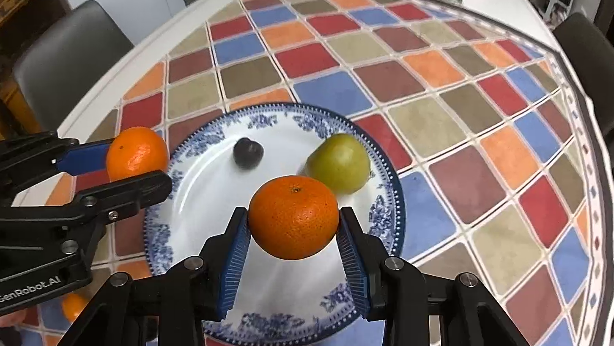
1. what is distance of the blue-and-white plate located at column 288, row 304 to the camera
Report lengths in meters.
0.159 meters
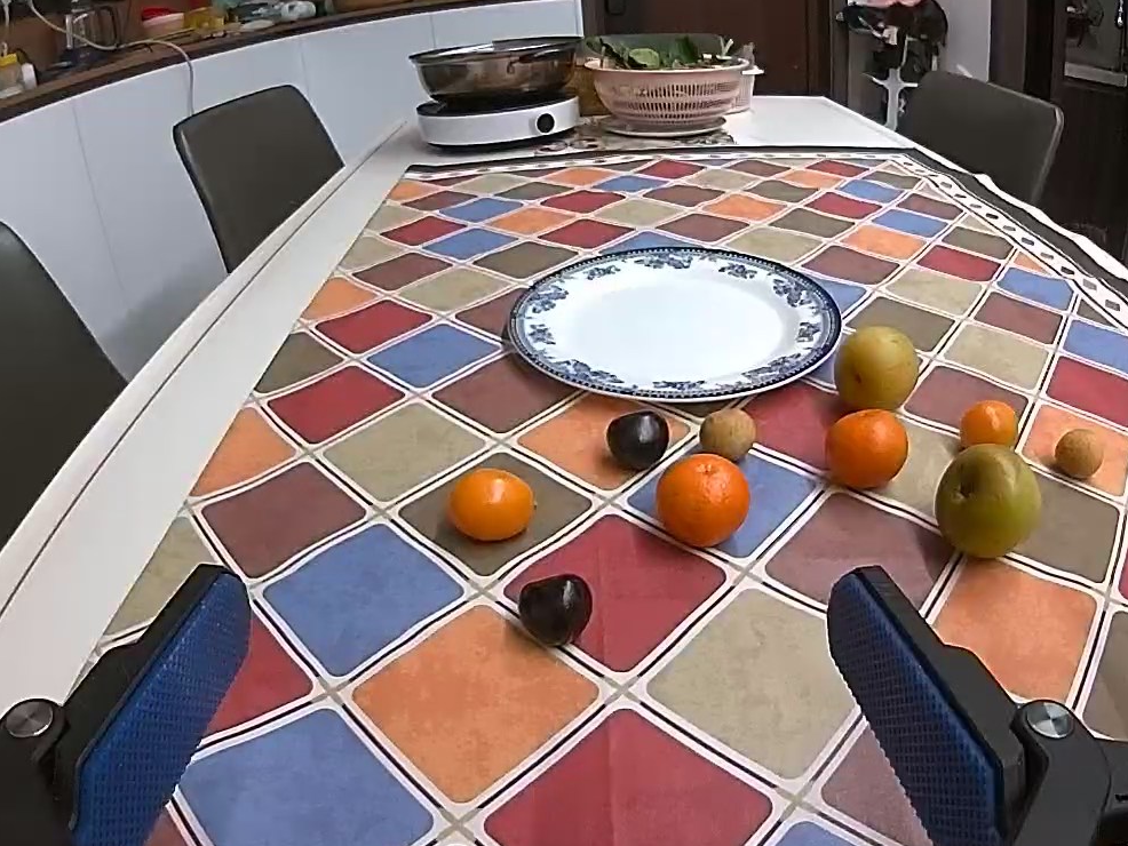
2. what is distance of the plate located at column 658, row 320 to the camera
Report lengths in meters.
0.472 meters
